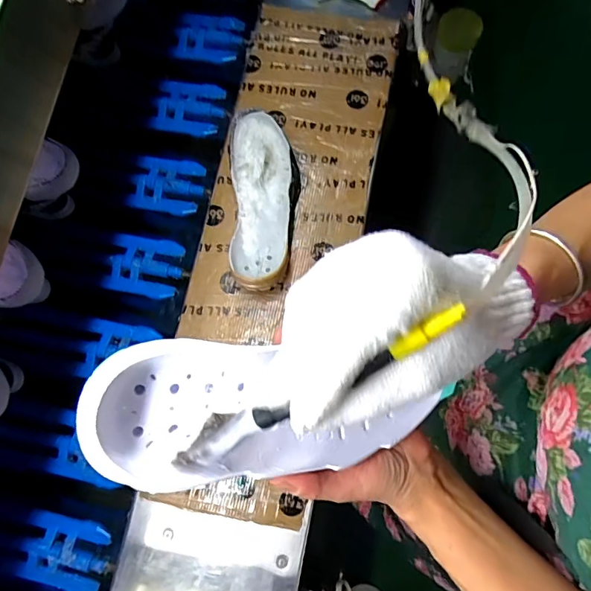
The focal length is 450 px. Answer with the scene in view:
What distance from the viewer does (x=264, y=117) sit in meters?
0.648

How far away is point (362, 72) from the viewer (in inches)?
28.62

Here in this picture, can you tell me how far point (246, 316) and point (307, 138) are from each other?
298mm

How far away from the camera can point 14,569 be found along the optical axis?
25.49 inches

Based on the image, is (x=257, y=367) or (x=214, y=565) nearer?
(x=257, y=367)

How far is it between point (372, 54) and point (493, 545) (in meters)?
0.705

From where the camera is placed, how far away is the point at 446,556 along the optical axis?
31.2cm

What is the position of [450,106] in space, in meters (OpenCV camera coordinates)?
(0.142, -0.172, 0.409)

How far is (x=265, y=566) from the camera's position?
1.912 feet

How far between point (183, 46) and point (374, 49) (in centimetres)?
33.7

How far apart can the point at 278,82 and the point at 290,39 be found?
0.275 feet

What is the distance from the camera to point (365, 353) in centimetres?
19.9

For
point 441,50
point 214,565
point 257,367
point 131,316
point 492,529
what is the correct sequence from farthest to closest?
1. point 131,316
2. point 441,50
3. point 214,565
4. point 492,529
5. point 257,367

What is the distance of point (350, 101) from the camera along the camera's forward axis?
72.0 centimetres

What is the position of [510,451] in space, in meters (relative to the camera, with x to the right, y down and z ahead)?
(0.169, 0.123, 0.352)

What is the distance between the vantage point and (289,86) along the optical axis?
728mm

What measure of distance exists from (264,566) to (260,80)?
71.6cm

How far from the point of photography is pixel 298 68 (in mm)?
733

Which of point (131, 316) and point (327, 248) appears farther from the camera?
point (131, 316)

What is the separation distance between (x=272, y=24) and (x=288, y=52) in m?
0.056

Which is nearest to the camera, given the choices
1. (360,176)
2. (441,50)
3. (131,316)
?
(360,176)

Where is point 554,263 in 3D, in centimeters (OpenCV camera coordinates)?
(15.8, -2.0, 27.3)

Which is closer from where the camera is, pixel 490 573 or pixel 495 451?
pixel 490 573
